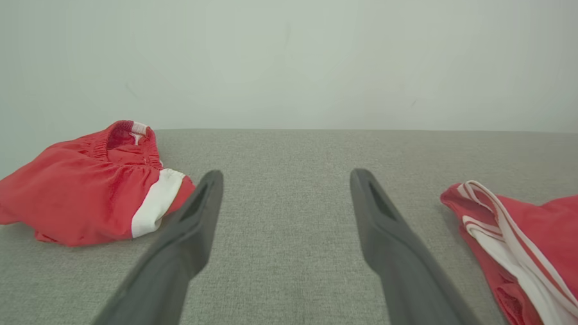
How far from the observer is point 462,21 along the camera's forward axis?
0.583 metres

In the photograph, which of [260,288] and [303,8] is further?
[303,8]

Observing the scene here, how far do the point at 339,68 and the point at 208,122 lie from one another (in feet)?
0.946

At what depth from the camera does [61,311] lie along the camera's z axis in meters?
0.211

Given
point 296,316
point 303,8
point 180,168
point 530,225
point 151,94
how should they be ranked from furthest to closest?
point 151,94 > point 303,8 > point 180,168 > point 530,225 > point 296,316

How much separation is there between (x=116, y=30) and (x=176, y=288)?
2.126 feet

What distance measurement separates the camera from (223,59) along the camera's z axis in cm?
60.3

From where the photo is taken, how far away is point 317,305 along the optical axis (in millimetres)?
215

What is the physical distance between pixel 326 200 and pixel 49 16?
24.83 inches

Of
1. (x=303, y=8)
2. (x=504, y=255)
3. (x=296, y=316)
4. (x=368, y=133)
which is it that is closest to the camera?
(x=296, y=316)

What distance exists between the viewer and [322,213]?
29.3 cm

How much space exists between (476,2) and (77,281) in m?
0.725

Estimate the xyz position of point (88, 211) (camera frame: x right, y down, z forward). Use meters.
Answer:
(-0.163, 0.040, 0.246)

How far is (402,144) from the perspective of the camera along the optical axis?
0.433m

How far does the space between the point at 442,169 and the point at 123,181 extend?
0.344 meters

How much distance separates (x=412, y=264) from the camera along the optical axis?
7.1cm

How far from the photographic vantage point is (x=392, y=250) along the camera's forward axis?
0.250ft

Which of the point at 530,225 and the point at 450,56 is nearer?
the point at 530,225

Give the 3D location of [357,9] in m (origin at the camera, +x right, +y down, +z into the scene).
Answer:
(0.127, -0.281, 0.571)

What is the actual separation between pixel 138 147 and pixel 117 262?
0.174m

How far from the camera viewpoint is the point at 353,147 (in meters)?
0.423

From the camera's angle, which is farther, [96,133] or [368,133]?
[368,133]

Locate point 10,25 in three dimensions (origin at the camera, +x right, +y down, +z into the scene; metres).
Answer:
(-0.530, -0.263, 0.566)
